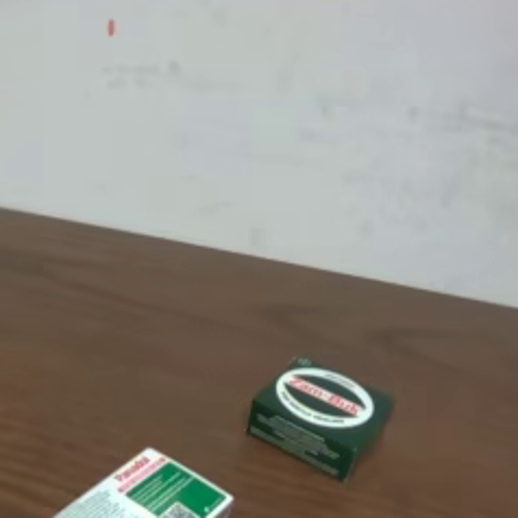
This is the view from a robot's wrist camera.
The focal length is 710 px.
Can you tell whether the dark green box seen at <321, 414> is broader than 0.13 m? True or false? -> False.
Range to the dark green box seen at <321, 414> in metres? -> 0.385
